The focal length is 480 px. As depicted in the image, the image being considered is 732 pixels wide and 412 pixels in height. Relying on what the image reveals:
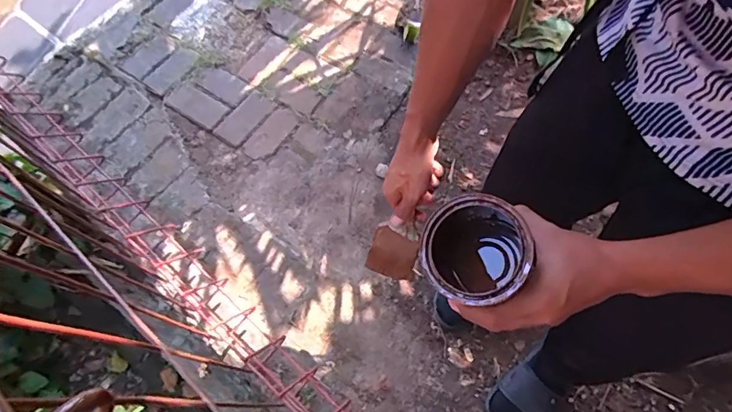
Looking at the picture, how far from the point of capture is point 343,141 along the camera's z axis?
4.812 ft

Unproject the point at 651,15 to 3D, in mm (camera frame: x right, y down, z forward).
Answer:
(279, -186, 449)

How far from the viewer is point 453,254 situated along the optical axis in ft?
1.883

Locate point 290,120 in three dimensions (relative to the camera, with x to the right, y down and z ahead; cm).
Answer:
(-24.1, -27.7, 153.3)

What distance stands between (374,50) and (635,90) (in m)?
1.230

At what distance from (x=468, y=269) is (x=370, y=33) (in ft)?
4.204

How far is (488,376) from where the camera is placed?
1.146 m

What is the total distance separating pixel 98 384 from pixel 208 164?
126.8 centimetres

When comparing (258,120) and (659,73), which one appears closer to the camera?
(659,73)

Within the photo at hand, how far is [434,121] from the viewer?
60.7 centimetres

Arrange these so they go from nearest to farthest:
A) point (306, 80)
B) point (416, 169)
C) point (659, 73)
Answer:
point (659, 73) < point (416, 169) < point (306, 80)

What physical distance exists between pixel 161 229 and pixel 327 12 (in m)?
0.952

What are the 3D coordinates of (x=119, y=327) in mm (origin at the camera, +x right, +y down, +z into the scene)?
(-1187, 585, 2349)

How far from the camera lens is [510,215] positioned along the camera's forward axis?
0.443 meters

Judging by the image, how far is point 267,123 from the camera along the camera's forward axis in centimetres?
153.1

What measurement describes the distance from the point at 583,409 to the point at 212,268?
99.6 centimetres

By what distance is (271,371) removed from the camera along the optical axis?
3.669 ft

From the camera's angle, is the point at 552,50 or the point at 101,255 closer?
the point at 552,50

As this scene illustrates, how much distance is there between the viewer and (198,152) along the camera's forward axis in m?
1.507

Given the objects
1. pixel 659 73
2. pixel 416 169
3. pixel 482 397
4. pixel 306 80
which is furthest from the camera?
pixel 306 80

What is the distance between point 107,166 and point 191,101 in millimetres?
332

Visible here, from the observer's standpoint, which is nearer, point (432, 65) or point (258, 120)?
point (432, 65)

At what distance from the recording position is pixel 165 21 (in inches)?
67.83
